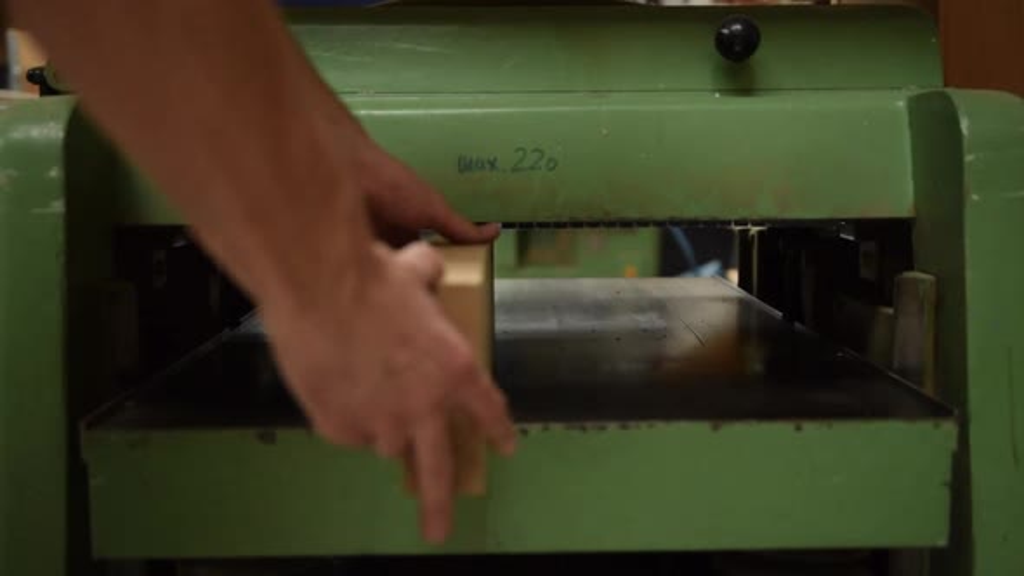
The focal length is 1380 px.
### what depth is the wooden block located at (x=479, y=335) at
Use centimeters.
Somewhere near 95.3cm.

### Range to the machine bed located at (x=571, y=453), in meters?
It's about 1.026m away.

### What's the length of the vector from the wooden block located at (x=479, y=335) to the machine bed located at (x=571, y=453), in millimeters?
They're about 134mm apart.

